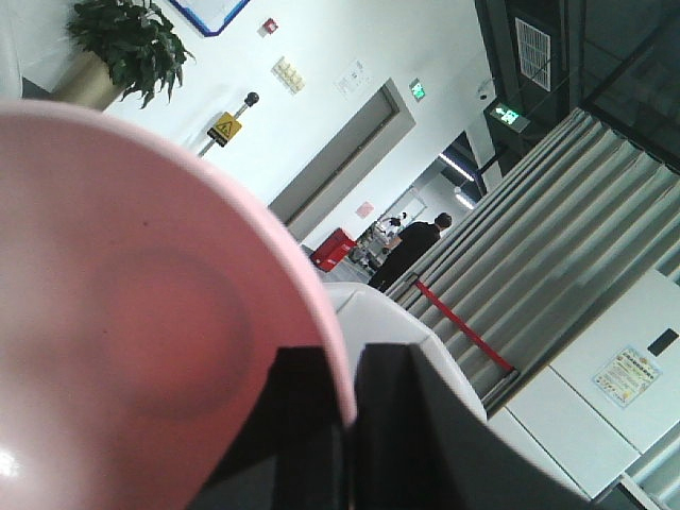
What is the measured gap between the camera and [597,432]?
2.493 metres

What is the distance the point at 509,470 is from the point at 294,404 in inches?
1.58

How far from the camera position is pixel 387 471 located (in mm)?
84

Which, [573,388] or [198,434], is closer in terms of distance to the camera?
[198,434]

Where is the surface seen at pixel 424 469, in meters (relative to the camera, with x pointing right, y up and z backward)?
(0.014, -0.036, -0.083)

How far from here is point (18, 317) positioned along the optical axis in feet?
0.492

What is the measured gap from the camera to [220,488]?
0.076 meters

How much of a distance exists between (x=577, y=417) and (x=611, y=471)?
263mm

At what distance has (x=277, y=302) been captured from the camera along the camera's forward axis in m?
0.140

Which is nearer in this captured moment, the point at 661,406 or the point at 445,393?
the point at 445,393

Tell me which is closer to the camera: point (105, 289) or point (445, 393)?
point (445, 393)

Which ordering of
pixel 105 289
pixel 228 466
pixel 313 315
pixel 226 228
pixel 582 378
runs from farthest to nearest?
pixel 582 378 > pixel 105 289 > pixel 226 228 > pixel 313 315 > pixel 228 466

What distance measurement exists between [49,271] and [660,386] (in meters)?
2.830

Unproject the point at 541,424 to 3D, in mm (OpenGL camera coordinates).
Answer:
(1013, -902, -2618)

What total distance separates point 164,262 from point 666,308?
2901 mm

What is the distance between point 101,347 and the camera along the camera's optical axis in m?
0.157

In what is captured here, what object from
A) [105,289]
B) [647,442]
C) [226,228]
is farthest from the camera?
[647,442]

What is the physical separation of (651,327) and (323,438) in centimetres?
288.4

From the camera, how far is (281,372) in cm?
10.5

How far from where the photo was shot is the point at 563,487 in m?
0.070

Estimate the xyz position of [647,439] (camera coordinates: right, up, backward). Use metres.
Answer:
(1.403, -0.888, -2.383)

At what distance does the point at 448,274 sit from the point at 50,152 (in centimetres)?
376.6

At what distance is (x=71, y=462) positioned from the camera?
0.157m
